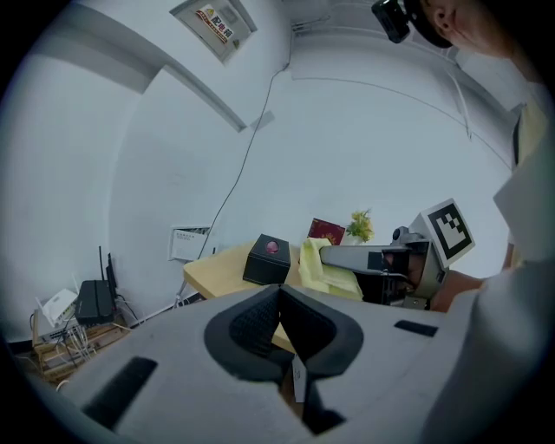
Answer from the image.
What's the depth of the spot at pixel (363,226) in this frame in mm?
It's about 541 mm away.
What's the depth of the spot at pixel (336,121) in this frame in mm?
It's about 719 mm away.
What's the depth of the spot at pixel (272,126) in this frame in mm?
It's about 885 mm away.
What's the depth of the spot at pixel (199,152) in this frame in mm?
It's about 651 mm away.
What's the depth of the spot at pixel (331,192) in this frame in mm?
It's about 748 mm away.
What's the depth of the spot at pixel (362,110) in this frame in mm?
It's about 650 mm away.
